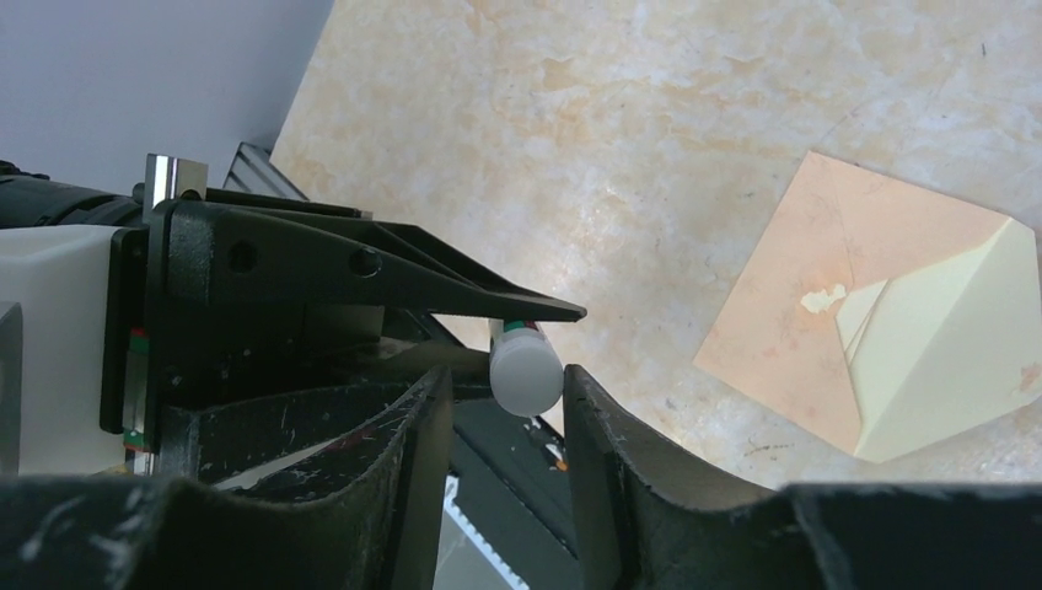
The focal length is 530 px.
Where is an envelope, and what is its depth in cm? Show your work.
Position in the image: (877, 328)
Edge pixels: (830, 443), (962, 202)
Size in the image = sqrt((962 - 830)**2 + (443 - 202)**2) = 275 px
Actual size ~ 16.1 cm
Distance from the camera = focal length * actual size / size in the image = 530 * 16.1 / 275 = 31.0 cm
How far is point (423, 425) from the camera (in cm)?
9.8
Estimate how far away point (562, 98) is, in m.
0.444
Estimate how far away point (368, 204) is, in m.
0.561
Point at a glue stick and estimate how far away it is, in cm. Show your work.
Position in the image: (526, 371)
Edge pixels: (490, 368), (561, 367)
Size in the image = sqrt((561 - 490)**2 + (368 - 367)**2) = 71 px
Actual size ~ 2.0 cm
Distance from the camera = focal length * actual size / size in the image = 530 * 2.0 / 71 = 14.9 cm
